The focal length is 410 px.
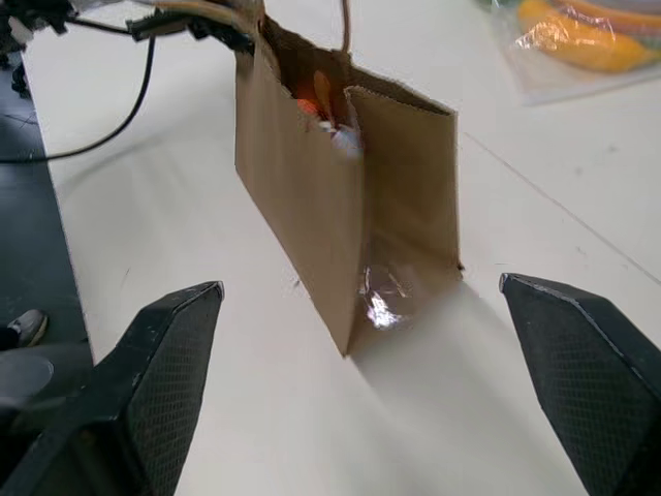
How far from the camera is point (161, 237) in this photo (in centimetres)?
36.5

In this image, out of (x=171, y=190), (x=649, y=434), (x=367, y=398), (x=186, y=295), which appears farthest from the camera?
(x=171, y=190)

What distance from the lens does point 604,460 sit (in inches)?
2.61

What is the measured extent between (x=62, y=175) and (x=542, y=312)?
46.9 cm

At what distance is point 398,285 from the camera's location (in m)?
0.30

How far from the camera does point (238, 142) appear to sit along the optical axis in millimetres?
359

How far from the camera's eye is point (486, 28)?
19.40 inches

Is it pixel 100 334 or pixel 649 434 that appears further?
pixel 100 334

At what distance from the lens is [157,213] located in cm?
38.0

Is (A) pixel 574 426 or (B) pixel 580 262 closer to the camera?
(A) pixel 574 426

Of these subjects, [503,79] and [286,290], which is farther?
[503,79]

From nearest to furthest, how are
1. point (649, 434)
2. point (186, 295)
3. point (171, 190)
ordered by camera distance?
1. point (649, 434)
2. point (186, 295)
3. point (171, 190)

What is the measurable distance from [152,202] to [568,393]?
1.260ft

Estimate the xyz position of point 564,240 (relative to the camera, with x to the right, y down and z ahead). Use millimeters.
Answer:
(193, -6, 326)

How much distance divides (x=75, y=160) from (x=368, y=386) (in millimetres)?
379

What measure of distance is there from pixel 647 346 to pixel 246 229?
12.53 inches

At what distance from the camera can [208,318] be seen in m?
0.09

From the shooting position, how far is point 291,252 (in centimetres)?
31.8

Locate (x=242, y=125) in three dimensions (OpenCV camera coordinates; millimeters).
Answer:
(-68, -100, 332)

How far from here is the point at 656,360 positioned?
62 millimetres

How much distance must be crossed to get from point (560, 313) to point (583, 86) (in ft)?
1.48

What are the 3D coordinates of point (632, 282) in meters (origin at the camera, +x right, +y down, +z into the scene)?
(0.229, 0.026, 0.299)

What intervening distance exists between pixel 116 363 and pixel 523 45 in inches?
21.37
